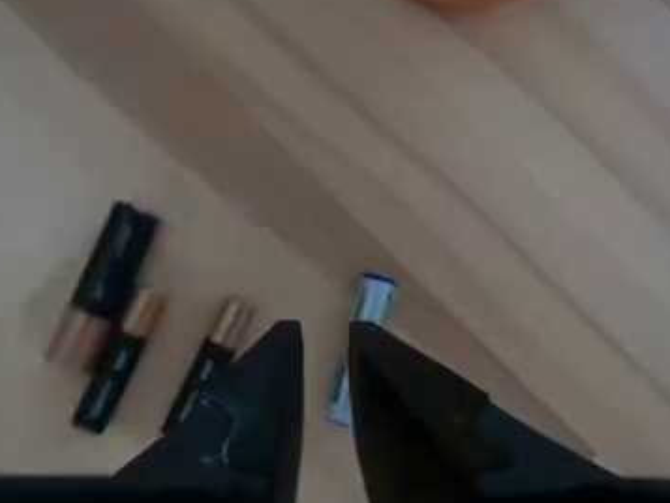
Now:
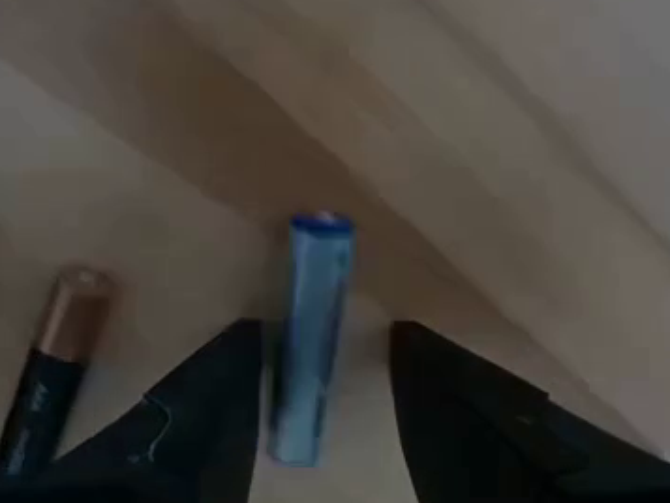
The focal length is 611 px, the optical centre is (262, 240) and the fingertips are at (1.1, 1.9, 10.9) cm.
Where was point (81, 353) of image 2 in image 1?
[235, 344]
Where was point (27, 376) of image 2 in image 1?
[200, 357]
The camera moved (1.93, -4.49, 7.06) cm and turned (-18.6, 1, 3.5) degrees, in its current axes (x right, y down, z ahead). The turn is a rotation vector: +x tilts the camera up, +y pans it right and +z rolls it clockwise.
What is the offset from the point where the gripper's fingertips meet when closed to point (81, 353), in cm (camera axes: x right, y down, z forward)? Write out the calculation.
Same point in image 1: (235, 344)
Lens distortion: small
Corrected for the turn = (235, 344) rotated by (18.6, -1, -3.5) degrees = (225, 146)
Parallax in y = 146 - 353 = -207 px
Pixels from centre = 146 - 240 = -94 px
Depth = (focal length × move down - pixels from centre × move ahead) / parallax = (611 × (-4.49) - (-94) × 7.06) / (-207) = (-2743.39 - (-663.64)) / (-207) = -2079.75 / (-207) = 10.0 cm
Right of the camera = (x - centre x) × depth / focal length = (81 - 262) × 10.0 / 611 = -3.0 cm
Down from the camera = (y - centre y) × depth / focal length = (353 - 240) × 10.0 / 611 = 1.8 cm
From the fingertips = (right, down, depth) - fingertips = (-3.0, 1.8, 10.0) - (1.1, 1.9, 10.9) = (-4.1, -0.1, -0.9) cm
If I closed now, would that point be between the fingertips? maybe
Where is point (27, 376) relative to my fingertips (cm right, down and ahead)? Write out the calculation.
Same point in image 1: (200, 357)
Lens distortion: small
Corrected for the turn = (200, 357) rotated by (18.6, -1, -3.5) degrees = (191, 161)
Parallax in y = 161 - 376 = -215 px
Pixels from centre = 161 - 240 = -79 px
Depth = (focal length × move down - pixels from centre × move ahead) / parallax = (611 × (-4.49) - (-79) × 7.06) / (-215) = (-2743.39 - (-557.74)) / (-215) = -2185.65 / (-215) = 10.2 cm
Right of the camera = (x - centre x) × depth / focal length = (27 - 262) × 10.2 / 611 = -3.9 cm
Down from the camera = (y - centre y) × depth / focal length = (376 - 240) × 10.2 / 611 = 2.3 cm
From the fingertips = (right, down, depth) - fingertips = (-3.9, 2.3, 10.2) - (1.1, 1.9, 10.9) = (-5.0, 0.4, -0.7) cm
If I closed now, would that point be between the fingertips? maybe
